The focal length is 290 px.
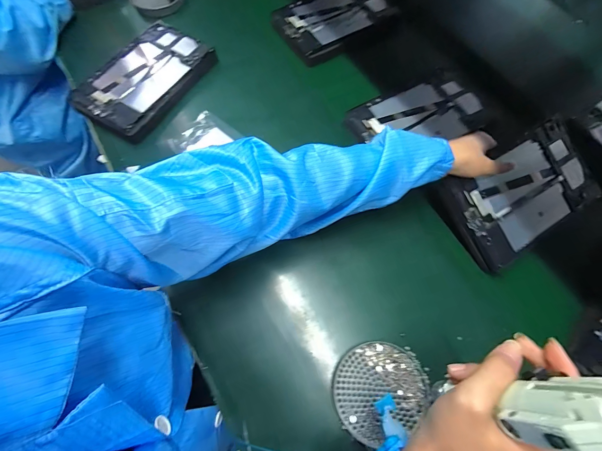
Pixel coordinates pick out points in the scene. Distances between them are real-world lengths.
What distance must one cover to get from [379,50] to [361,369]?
619 mm

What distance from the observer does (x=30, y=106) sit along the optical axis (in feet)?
2.285

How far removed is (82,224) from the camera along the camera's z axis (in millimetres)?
205

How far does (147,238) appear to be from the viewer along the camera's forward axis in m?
0.240

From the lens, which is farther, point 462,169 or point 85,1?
point 85,1

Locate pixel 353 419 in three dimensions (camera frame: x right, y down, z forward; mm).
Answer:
(64, 234, 356)

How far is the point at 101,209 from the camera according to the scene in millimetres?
217

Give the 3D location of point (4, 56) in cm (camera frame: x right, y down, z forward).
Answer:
(-56.1, -32.0, 55.6)

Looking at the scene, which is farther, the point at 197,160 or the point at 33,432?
the point at 197,160

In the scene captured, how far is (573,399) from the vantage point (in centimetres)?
15.7

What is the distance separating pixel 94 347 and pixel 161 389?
0.301 feet

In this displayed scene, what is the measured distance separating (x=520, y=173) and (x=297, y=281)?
1.243 ft

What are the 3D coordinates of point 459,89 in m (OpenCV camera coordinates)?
(0.301, -0.259, 0.560)

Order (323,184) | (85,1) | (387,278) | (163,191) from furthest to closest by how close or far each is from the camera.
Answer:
(85,1) > (387,278) > (323,184) > (163,191)

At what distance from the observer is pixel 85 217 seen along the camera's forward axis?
20.7 centimetres

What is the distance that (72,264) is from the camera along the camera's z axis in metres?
0.199

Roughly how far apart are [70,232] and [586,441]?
0.319 meters

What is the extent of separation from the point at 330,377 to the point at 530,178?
42.1 centimetres

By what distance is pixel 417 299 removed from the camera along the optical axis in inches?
17.02

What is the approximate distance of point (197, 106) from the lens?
22.15 inches

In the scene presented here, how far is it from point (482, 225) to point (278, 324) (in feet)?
1.067

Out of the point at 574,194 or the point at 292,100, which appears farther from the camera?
the point at 292,100

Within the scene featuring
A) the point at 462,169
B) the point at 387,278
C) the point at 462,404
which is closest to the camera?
the point at 462,404
